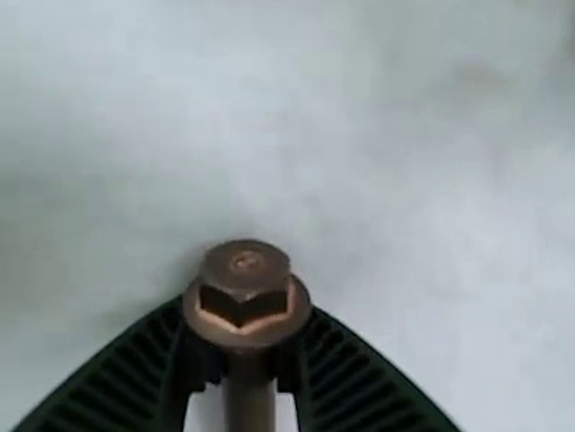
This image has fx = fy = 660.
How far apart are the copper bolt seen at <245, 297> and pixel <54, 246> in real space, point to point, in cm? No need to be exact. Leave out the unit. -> 5
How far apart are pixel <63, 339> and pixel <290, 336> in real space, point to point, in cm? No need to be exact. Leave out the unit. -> 6
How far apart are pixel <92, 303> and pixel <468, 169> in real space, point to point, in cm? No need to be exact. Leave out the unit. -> 8
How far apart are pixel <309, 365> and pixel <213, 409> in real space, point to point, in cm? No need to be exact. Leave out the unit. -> 6
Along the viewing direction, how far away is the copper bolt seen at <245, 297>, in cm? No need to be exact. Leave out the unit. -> 11
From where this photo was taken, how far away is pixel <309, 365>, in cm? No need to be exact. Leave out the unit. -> 10
